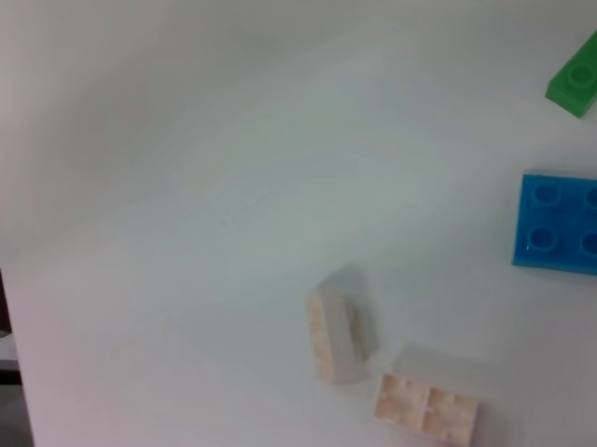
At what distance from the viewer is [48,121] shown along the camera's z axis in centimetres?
27.0

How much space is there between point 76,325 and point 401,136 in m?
0.156

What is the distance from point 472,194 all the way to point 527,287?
0.128 feet

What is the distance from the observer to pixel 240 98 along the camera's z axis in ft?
0.813

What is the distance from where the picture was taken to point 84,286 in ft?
0.796

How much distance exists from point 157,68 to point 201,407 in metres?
0.152

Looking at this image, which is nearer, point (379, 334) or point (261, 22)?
point (379, 334)

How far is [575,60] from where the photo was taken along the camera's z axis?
8.12 inches

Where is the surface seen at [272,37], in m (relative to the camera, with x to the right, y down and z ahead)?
(-0.014, -0.083, 0.252)

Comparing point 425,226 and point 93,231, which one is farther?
point 93,231

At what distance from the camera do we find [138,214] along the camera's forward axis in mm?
245

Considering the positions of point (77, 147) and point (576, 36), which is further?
point (77, 147)

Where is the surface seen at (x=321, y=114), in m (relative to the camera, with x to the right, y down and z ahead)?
(0.007, -0.047, 0.236)

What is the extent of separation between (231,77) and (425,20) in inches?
3.39

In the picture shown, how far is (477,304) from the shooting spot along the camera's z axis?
20.2 cm

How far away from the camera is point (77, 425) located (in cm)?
22.7

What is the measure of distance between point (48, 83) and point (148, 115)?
0.060 m

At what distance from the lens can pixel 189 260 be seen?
0.234 metres

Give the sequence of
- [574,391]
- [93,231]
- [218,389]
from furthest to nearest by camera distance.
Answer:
1. [93,231]
2. [218,389]
3. [574,391]

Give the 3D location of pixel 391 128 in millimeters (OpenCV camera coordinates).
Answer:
(35, -39, 227)

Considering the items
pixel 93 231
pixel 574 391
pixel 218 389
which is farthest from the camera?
pixel 93 231

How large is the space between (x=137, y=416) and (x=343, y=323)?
0.291 feet

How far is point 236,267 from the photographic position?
0.228m
